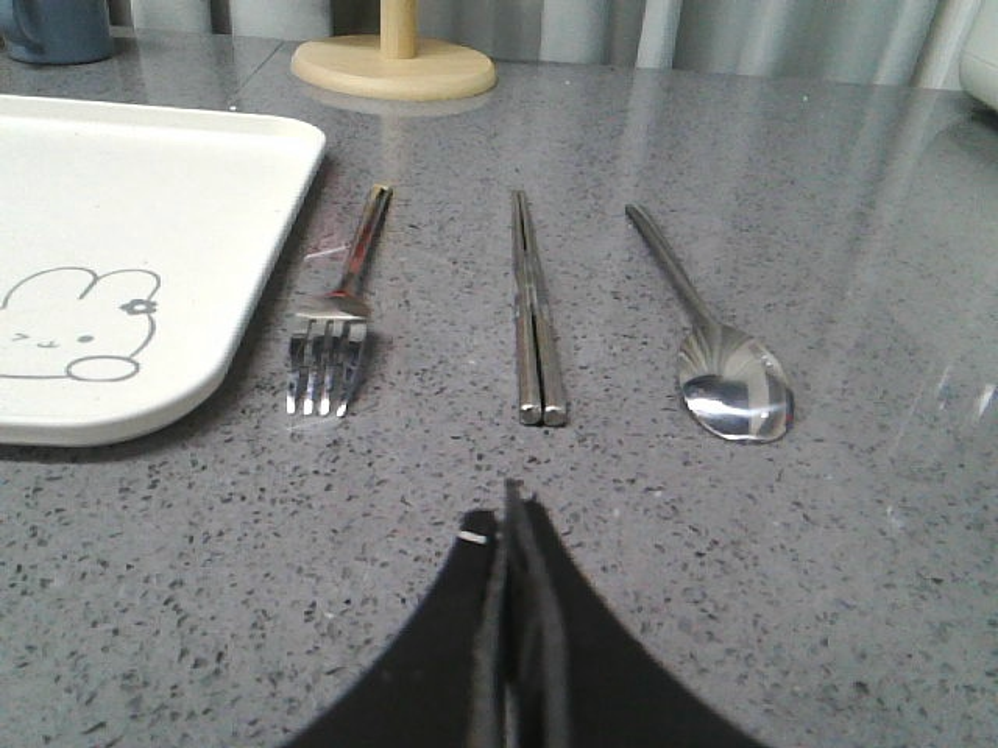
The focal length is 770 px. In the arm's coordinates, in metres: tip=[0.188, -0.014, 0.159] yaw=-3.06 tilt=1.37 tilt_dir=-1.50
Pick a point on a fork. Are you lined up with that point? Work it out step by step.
Fork: at (339, 314)
Where the gripper would land, going straight down: below the picture
Gap right in the picture ~ -0.053 m
Gap up in the picture ~ 0.137 m
Picture right, in the arm's axes = (cos(yaw), sin(yaw)) = (cos(-3.06), sin(-3.06)) = (-0.997, -0.082)
Picture up, in the arm's axes = (-sin(yaw), cos(yaw)) = (0.082, -0.997)
Move = gap right * picture right + gap up * picture up = -0.053 * (-0.997, -0.082) + 0.137 * (0.082, -0.997) = (0.064, -0.132) m
Goal = tip + move = (0.188, -0.014) + (0.064, -0.132) = (0.252, -0.146) m
Length of the move = sqrt(0.064**2 + (-0.132)**2) = 0.147 m
Lined up (within 0.02 m)? 0.147 >= 0.02, so no
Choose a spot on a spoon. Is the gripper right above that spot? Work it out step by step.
Spoon: at (708, 335)
Where the gripper would land, going straight down: below the picture
Gap right in the picture ~ 0.076 m
Gap up in the picture ~ 0.160 m
Picture right, in the arm's axes = (cos(yaw), sin(yaw)) = (cos(-3.06), sin(-3.06)) = (-0.997, -0.082)
Picture up, in the arm's axes = (-sin(yaw), cos(yaw)) = (0.082, -0.997)
Move = gap right * picture right + gap up * picture up = 0.076 * (-0.997, -0.082) + 0.160 * (0.082, -0.997) = (-0.063, -0.166) m
Goal = tip + move = (0.188, -0.014) + (-0.063, -0.166) = (0.125, -0.180) m
Length of the move = sqrt((-0.063)**2 + (-0.166)**2) = 0.178 m
Lined up (within 0.02 m)? 0.178 >= 0.02, so no
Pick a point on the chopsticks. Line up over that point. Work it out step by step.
Chopsticks: at (534, 314)
Where the gripper would land, going straight down: below the picture
Gap right in the picture ~ 0.012 m
Gap up in the picture ~ 0.162 m
Picture right, in the arm's axes = (cos(yaw), sin(yaw)) = (cos(-3.06), sin(-3.06)) = (-0.997, -0.082)
Picture up, in the arm's axes = (-sin(yaw), cos(yaw)) = (0.082, -0.997)
Move = gap right * picture right + gap up * picture up = 0.012 * (-0.997, -0.082) + 0.162 * (0.082, -0.997) = (0.001, -0.162) m
Goal = tip + move = (0.188, -0.014) + (0.001, -0.162) = (0.189, -0.176) m
Length of the move = sqrt(0.001**2 + (-0.162)**2) = 0.162 m
Already lined up (within 0.02 m)? 0.162 >= 0.02, so no
